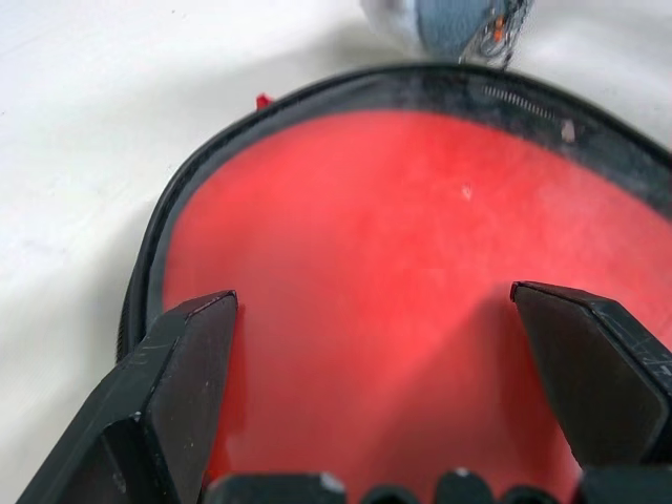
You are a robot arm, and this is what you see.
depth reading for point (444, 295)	111 millimetres.
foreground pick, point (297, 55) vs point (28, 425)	Point (28, 425).
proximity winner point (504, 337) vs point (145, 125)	Point (504, 337).
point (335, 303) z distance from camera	108 millimetres.
